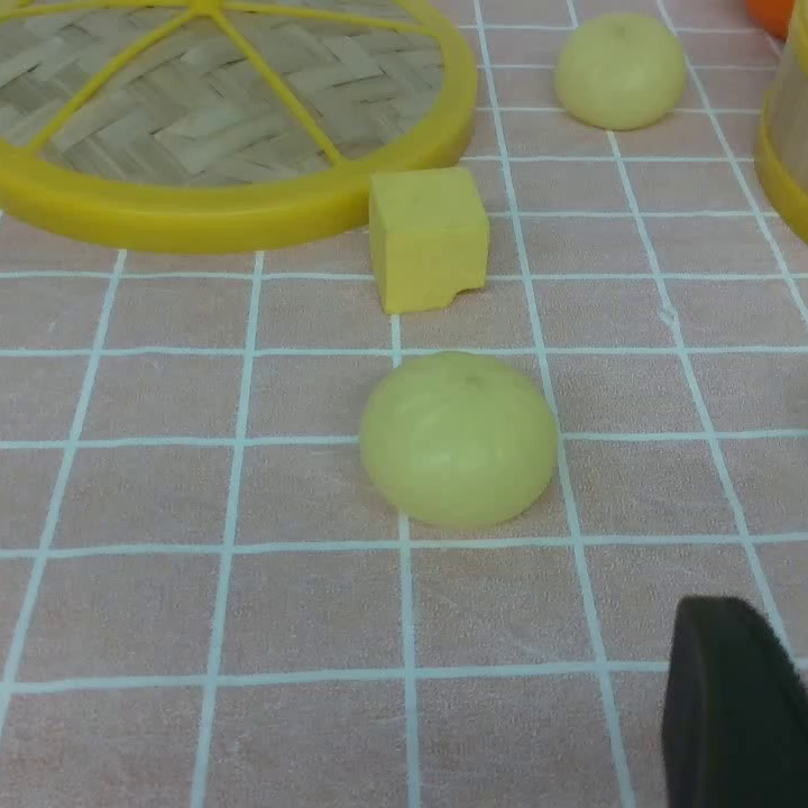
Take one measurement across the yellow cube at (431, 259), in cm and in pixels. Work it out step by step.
Physical size ≈ 4.7 cm
Edge pixels: (424, 169), (435, 309)
Apparent size = √((435 − 424)² + (309 − 169)²) = 140 px
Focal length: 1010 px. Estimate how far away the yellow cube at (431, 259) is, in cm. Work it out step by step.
Depth = focal length × physical size ÷ apparent size = 1010 × 4.7 ÷ 140 = 33.9 cm
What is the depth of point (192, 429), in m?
0.303
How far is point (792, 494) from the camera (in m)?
0.298
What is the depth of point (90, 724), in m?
0.234
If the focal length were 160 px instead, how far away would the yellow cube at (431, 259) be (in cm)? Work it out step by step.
Depth = focal length × physical size ÷ apparent size = 160 × 4.7 ÷ 140 = 5.4 cm
